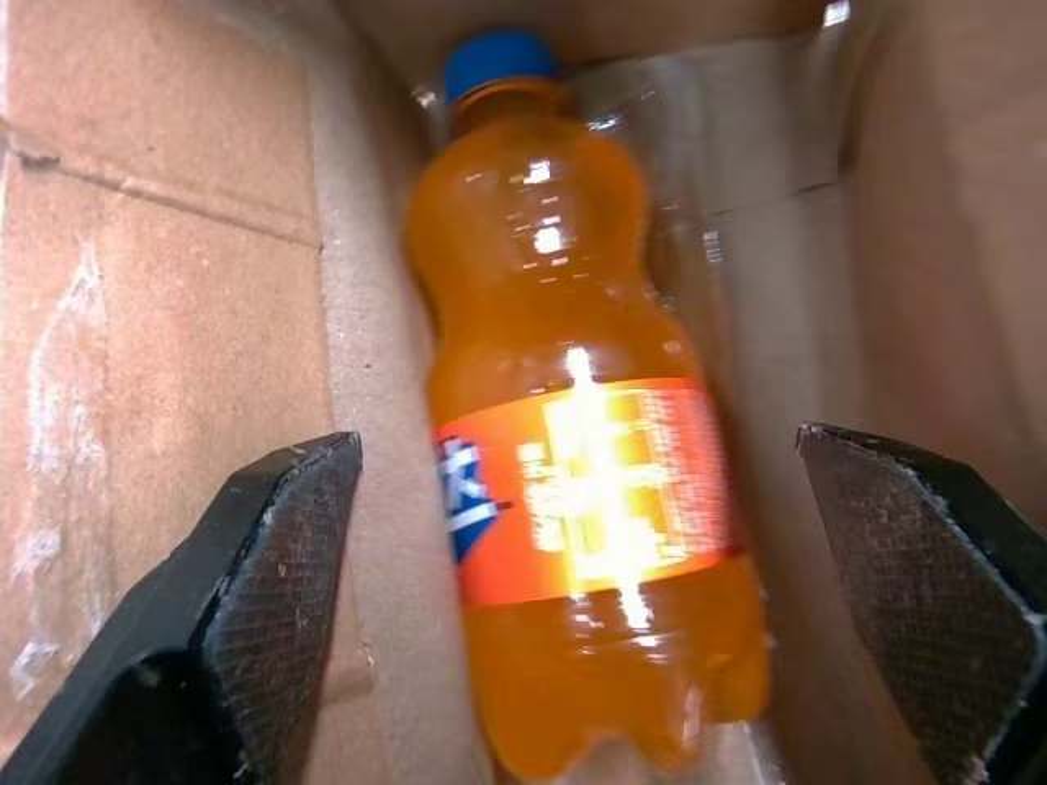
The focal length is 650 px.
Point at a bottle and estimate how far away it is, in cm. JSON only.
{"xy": [609, 587], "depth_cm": 10.7}
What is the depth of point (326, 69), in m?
0.130
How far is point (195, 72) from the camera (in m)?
0.105
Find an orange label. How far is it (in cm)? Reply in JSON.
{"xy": [586, 486], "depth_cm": 11.0}
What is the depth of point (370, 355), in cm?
12.2
